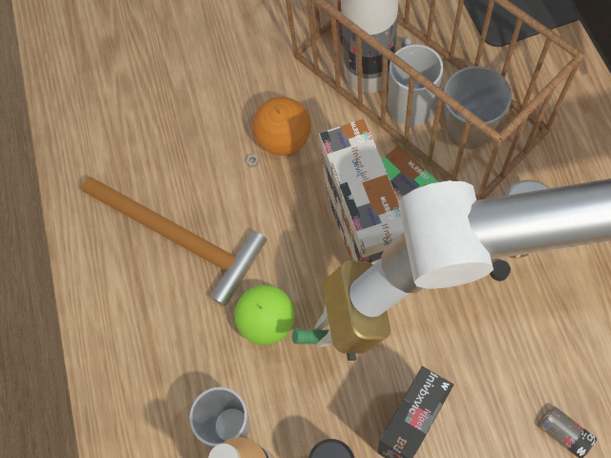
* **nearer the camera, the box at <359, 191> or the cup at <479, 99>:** The box.
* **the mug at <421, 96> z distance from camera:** 1.057 m.
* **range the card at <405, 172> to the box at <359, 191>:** 0.231 m.
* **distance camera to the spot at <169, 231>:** 1.080 m.
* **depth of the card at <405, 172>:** 1.110 m.
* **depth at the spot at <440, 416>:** 0.987 m.
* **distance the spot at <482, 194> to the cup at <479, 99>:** 0.149 m.
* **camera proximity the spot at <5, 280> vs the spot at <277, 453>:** The spot at <277, 453>.
